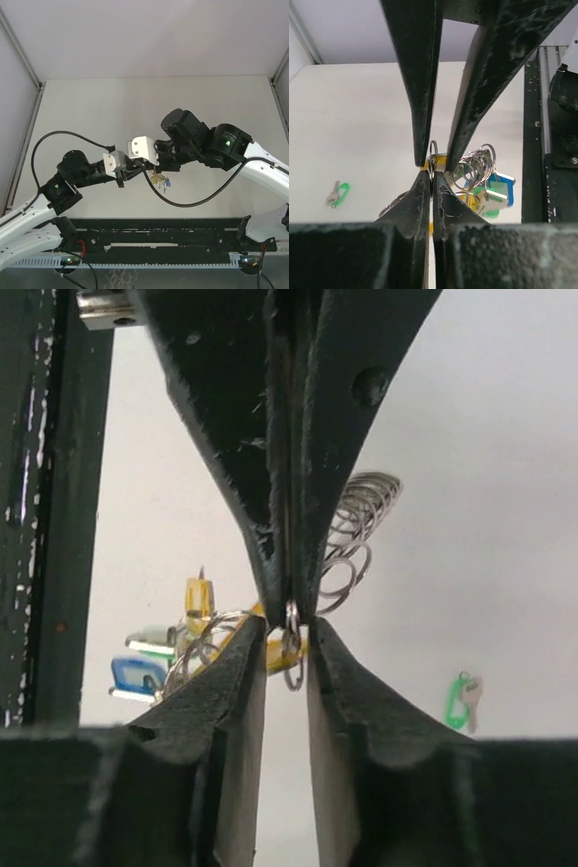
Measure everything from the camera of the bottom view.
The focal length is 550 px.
Determine how far the end effector tips are from the green key at (x=463, y=699). A rough figure will do. 41 centimeters
